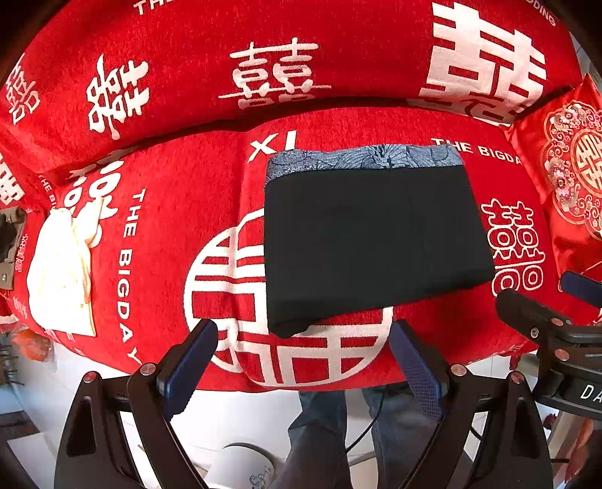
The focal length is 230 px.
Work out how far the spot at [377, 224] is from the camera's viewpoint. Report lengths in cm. Maybe 24.7 cm.
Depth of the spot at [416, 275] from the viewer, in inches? Its depth is about 9.0 in.
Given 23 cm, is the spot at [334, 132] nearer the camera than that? no
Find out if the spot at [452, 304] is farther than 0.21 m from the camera yes
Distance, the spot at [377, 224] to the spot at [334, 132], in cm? Just about 22.8 cm.
